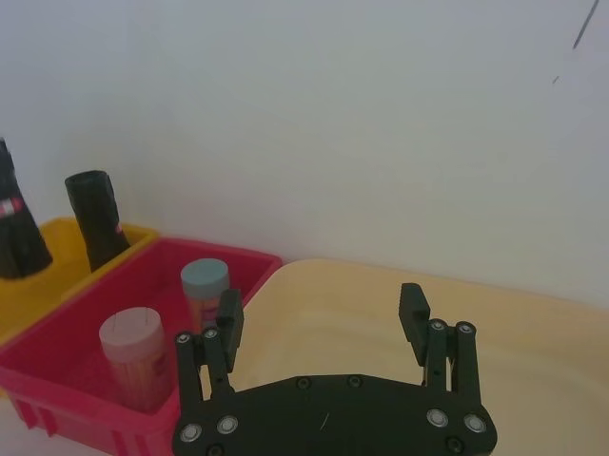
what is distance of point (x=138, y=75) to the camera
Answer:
0.435 m.
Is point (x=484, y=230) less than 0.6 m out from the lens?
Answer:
Yes.
